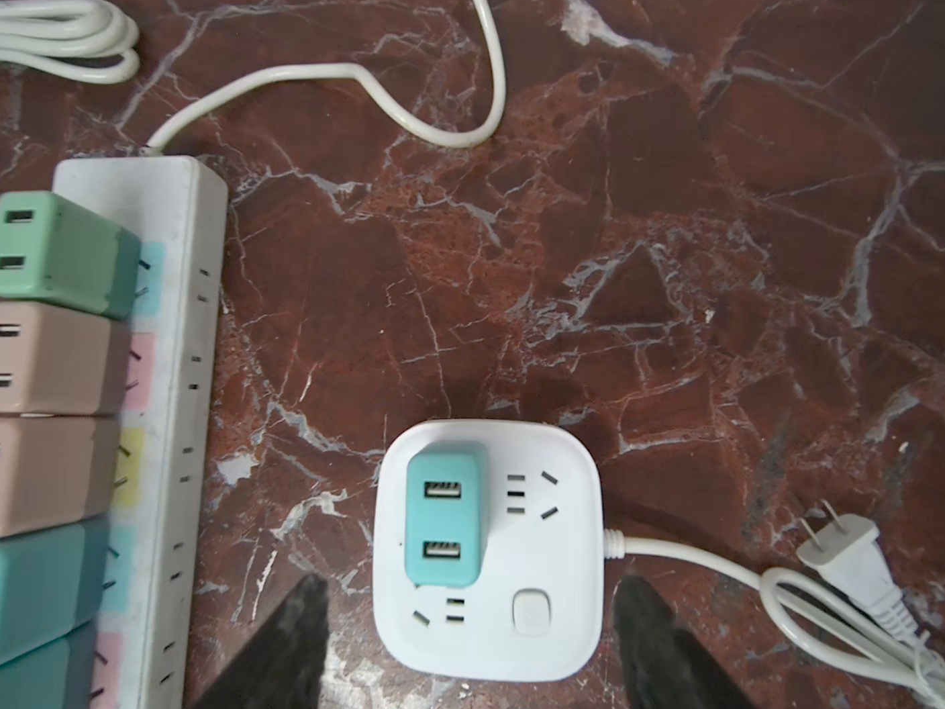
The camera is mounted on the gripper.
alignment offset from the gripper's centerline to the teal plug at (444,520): Left 0.005 meters; down 0.033 meters.
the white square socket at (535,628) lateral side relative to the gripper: Right.
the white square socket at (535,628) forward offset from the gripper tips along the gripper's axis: 0.055 meters.
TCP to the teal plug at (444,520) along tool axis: 0.049 meters.
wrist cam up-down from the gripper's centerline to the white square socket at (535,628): Down 0.099 meters.
